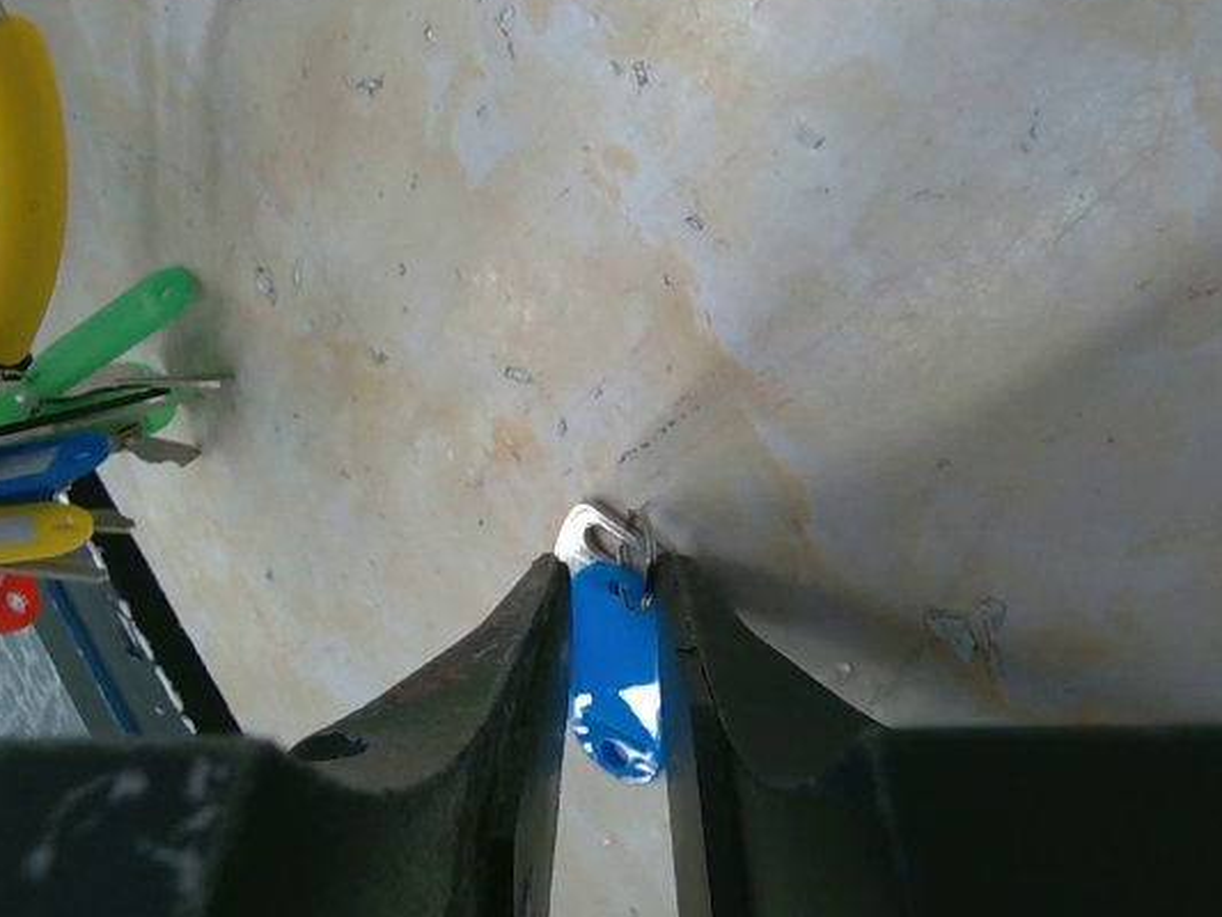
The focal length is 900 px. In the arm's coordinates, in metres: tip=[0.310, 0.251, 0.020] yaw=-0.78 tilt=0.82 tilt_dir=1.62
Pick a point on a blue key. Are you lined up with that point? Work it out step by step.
Blue key: pixel (613, 631)
Where the gripper would land if it went straight down: (625, 568)
Offset right in the picture ≈ -0.001 m
Offset up in the picture ≈ -0.012 m
Picture right, in the arm's axes = (cos(yaw), sin(yaw)) = (cos(-0.78), sin(-0.78)) = (0.711, -0.703)
Picture up, in the arm's axes = (-sin(yaw), cos(yaw)) = (0.703, 0.711)
Move = offset right · picture right + offset up · picture up = -0.001 · (0.711, -0.703) + (-0.012) · (0.703, 0.711) = (-0.009, -0.008) m
New position = tip + move = (0.310, 0.251) + (-0.009, -0.008) = (0.301, 0.243) m
Distance to move = √((-0.009)² + (-0.008)²) = 0.012 m
Lined up (within 0.02 m)? 0.012 < 0.02, so yes
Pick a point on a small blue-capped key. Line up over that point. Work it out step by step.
Small blue-capped key: pixel (33, 471)
Where the gripper would land if it went straight down: (625, 568)
Offset right in the picture ≈ -0.151 m
Offset up in the picture ≈ -0.010 m (measured parallel to the ground, though from here the point appears above the landing spot)
Picture right, in the arm's axes = (cos(yaw), sin(yaw)) = (cos(-0.78), sin(-0.78)) = (0.711, -0.703)
Picture up, in the arm's axes = (-sin(yaw), cos(yaw)) = (0.703, 0.711)
Move = offset right · picture right + offset up · picture up = -0.151 · (0.711, -0.703) + (-0.010) · (0.703, 0.711) = (-0.114, 0.099) m
New position = tip + move = (0.310, 0.251) + (-0.114, 0.099) = (0.196, 0.350) m
Distance to move = √((-0.114)² + 0.099²) = 0.151 m
Lined up already (within 0.02 m)? 0.151 ≥ 0.02, so no
